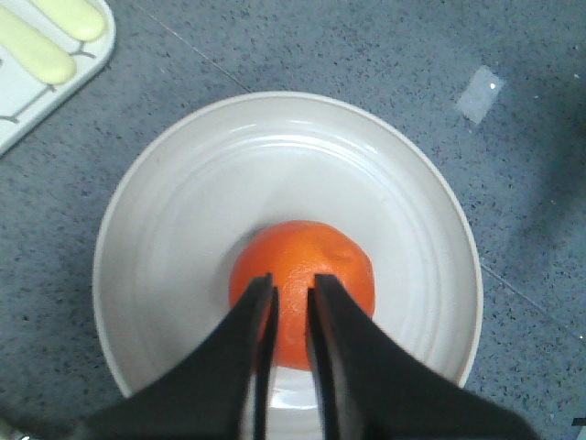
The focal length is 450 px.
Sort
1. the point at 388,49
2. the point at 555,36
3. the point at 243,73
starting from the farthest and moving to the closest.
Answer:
1. the point at 555,36
2. the point at 388,49
3. the point at 243,73

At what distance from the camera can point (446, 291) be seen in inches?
10.15

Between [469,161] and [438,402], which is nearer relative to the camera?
[438,402]

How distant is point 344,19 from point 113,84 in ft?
0.517

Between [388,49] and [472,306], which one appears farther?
[388,49]

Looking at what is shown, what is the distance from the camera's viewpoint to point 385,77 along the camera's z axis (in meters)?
0.302

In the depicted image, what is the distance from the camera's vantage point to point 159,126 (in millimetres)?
260

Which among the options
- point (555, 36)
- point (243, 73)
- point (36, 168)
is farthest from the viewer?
point (555, 36)

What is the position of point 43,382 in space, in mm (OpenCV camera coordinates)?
(-117, 85, 211)

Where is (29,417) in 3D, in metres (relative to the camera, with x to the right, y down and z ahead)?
(-0.121, 0.099, 0.206)

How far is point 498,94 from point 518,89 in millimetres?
18

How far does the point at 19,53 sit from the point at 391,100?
0.221m

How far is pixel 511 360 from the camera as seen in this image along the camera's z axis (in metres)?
0.262

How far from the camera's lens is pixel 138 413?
0.061 m

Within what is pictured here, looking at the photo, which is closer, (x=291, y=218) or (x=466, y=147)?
(x=291, y=218)

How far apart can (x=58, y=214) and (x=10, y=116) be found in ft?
0.190

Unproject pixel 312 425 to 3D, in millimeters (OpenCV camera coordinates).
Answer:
(10, 115, 230)

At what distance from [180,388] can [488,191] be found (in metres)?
0.268

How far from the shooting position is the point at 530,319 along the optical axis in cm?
27.1

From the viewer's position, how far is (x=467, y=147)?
0.299 metres

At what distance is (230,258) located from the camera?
0.802 ft

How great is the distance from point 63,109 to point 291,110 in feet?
0.416

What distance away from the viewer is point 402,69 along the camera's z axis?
1.005ft
